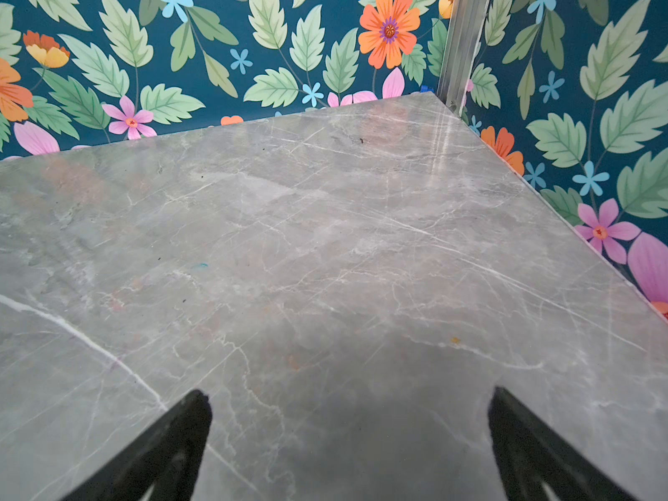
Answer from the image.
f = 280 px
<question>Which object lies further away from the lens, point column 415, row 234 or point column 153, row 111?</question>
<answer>point column 153, row 111</answer>
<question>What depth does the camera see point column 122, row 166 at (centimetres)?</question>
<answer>34.3</answer>
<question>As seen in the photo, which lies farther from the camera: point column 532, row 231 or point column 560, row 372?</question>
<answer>point column 532, row 231</answer>
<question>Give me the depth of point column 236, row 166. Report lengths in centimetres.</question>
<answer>32.5</answer>
